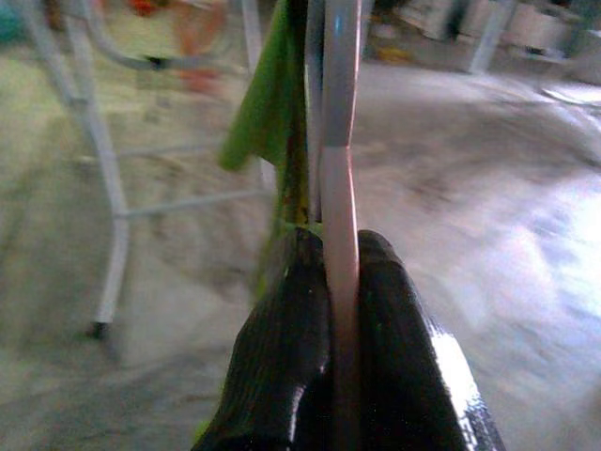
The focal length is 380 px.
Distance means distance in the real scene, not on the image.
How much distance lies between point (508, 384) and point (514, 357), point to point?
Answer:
approx 6.8 cm
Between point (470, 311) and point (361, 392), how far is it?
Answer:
It comes to 96.8 cm.
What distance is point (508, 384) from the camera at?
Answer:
I'd say 81.8 cm.
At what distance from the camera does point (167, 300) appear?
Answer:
The depth is 86.1 cm.
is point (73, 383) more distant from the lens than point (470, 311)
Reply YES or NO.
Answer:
NO
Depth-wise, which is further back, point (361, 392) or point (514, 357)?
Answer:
Point (514, 357) is the farther one.
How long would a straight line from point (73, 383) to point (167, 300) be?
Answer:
About 23.5 cm, straight-line.
